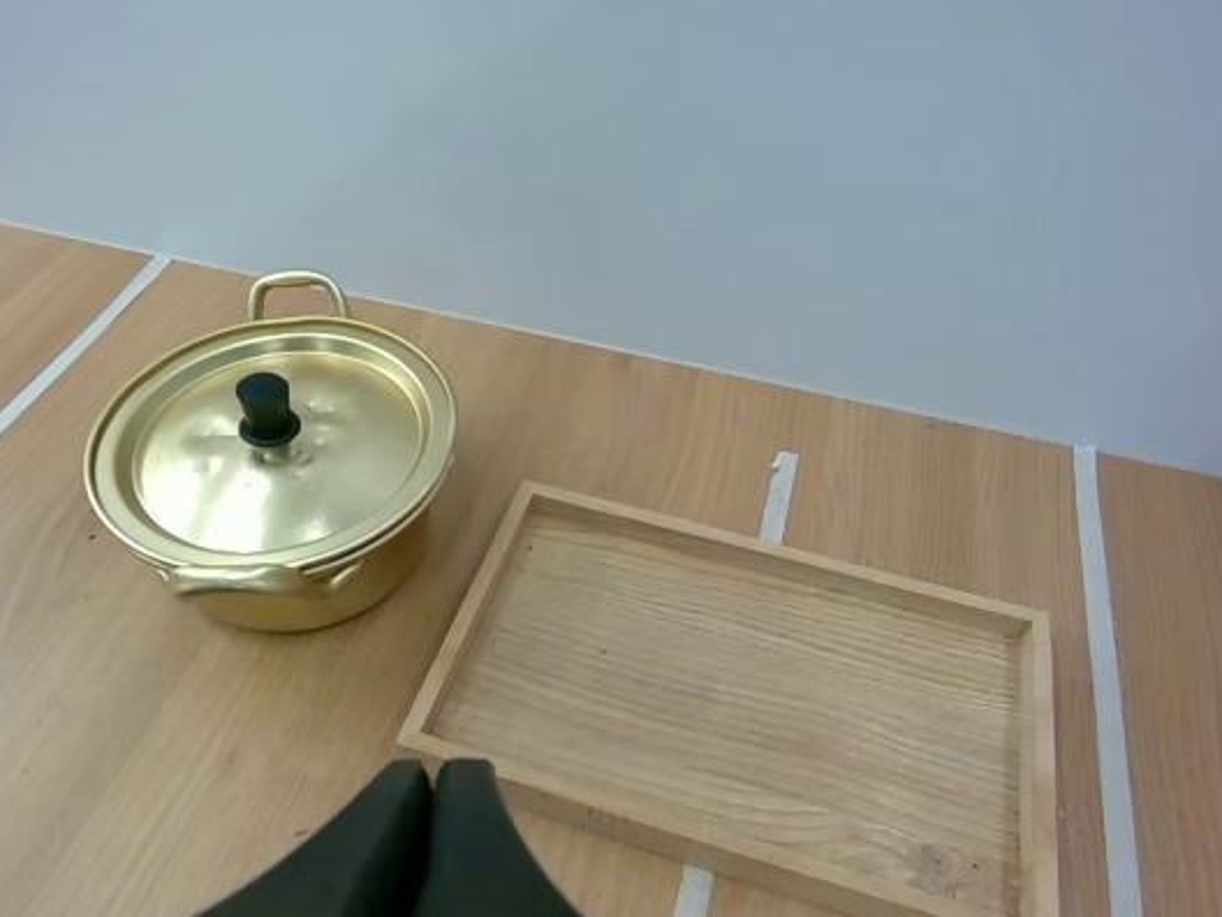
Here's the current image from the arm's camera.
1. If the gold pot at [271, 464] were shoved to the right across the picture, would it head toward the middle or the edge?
The middle
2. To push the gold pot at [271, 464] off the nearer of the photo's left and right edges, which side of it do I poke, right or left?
Right
